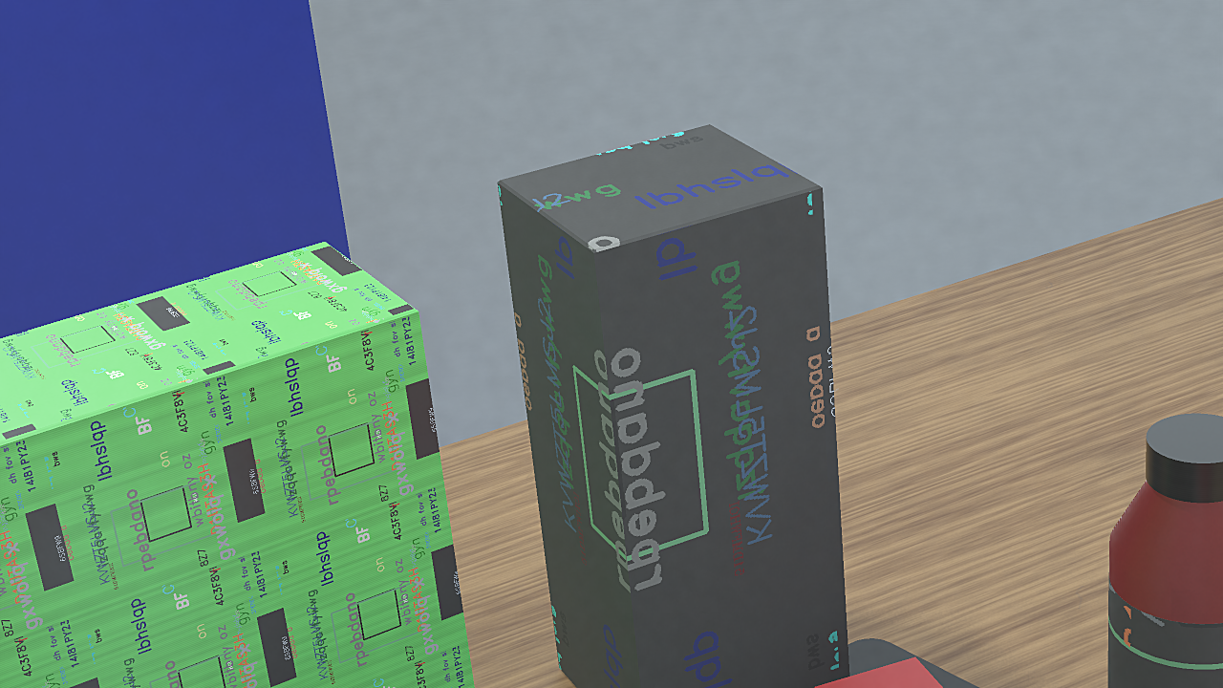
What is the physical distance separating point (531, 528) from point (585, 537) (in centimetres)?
15.5

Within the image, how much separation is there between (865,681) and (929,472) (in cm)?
19.7

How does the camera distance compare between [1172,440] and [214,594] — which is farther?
[1172,440]

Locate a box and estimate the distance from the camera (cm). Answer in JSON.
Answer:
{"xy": [681, 414], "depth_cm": 64.4}

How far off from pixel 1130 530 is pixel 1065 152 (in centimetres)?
240.8

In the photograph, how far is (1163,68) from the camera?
3231 millimetres

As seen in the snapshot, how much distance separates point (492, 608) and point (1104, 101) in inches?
98.53

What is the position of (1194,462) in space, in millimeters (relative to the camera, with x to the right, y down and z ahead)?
(166, 33, 604)

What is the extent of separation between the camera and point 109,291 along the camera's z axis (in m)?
2.103

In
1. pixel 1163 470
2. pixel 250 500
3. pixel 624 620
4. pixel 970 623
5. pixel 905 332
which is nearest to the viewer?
pixel 250 500

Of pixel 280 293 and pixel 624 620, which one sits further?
pixel 624 620

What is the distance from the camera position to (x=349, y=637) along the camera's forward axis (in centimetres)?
57.5

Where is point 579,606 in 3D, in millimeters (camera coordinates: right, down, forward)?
(-11, 87, 708)

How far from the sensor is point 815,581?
0.692 metres

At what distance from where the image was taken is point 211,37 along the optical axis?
2059 mm

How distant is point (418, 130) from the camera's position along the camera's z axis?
3298mm

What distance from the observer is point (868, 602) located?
2.519ft

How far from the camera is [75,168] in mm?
2043
